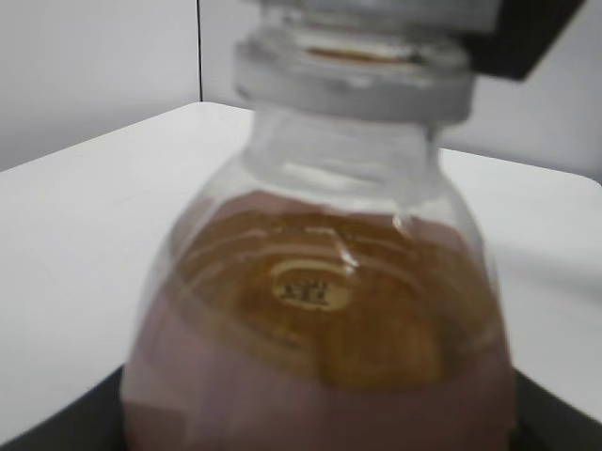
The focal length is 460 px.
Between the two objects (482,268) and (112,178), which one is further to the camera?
(112,178)

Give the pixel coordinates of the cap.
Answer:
[353, 79]

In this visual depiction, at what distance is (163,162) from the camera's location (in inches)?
20.53

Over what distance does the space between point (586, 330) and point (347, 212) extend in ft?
0.685

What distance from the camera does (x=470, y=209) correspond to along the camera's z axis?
469 mm

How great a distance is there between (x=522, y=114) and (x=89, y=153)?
525mm

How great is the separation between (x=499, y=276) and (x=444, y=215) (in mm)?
97

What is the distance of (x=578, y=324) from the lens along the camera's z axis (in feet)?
1.065

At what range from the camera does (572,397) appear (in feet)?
0.876

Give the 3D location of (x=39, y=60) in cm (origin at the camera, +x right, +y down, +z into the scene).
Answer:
(-29.8, -17.0, 53.1)

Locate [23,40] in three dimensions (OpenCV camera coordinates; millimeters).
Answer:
(-304, -185, 510)

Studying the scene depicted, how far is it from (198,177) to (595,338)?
0.376 meters

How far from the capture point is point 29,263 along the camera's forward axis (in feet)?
1.113

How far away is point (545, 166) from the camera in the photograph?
0.603 meters

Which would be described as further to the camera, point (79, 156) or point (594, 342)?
point (79, 156)

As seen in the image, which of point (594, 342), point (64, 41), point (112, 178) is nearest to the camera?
point (594, 342)

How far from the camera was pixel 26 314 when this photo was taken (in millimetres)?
293

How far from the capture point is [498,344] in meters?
0.303
